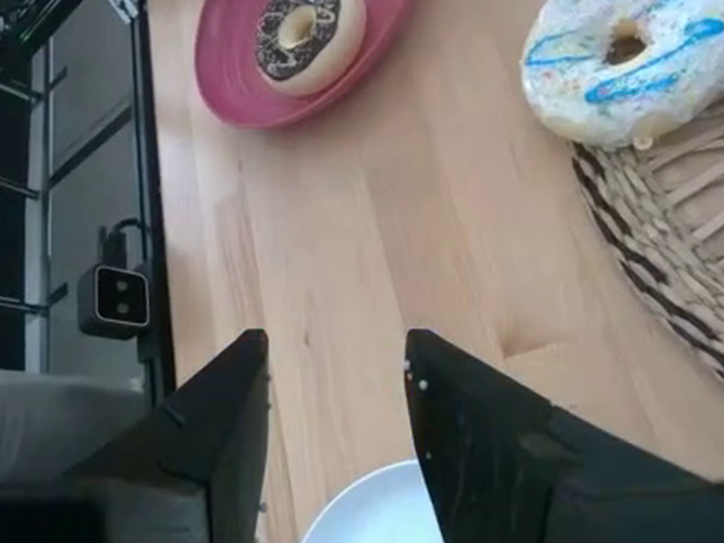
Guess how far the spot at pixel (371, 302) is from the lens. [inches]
13.2 inches
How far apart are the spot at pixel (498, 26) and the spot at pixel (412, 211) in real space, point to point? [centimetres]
11.1 centimetres
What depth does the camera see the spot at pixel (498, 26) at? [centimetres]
32.6 centimetres
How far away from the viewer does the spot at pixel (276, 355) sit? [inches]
14.4 inches
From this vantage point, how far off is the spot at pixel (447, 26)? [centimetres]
34.6 centimetres
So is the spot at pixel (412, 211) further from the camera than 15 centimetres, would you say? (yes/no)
Yes
